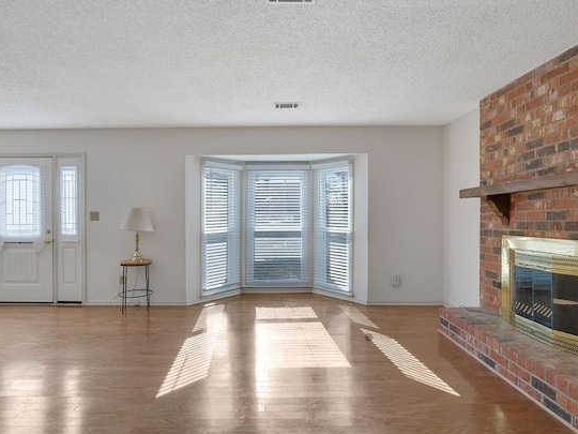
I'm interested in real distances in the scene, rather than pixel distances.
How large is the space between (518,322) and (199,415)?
268cm

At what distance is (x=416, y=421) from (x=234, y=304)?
367cm

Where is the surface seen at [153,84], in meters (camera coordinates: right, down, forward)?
(-1.21, -1.19, 4.01)

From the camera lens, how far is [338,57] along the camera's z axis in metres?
3.41

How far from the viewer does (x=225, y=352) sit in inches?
155

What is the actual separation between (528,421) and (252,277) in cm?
463

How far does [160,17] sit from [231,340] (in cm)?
288

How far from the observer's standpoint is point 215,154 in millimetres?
6006

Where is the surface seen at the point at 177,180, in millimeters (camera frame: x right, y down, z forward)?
(-1500, -487, 6008)

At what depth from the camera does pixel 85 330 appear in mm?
4661

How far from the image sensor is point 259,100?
181 inches

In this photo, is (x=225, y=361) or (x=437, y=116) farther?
(x=437, y=116)

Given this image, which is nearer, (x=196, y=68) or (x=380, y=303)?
(x=196, y=68)

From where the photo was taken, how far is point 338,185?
6.42m

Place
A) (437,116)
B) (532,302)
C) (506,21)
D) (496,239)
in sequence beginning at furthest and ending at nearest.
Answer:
1. (437,116)
2. (496,239)
3. (532,302)
4. (506,21)

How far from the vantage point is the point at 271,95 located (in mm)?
4440

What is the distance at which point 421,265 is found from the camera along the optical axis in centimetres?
600

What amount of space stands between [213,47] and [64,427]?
8.54 ft

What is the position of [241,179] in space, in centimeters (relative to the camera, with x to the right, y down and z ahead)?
(-72, -57, 681)

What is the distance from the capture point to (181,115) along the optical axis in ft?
17.1

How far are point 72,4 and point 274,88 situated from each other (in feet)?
6.46

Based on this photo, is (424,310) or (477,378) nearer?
(477,378)

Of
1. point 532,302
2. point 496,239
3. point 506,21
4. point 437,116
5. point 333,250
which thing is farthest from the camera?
point 333,250
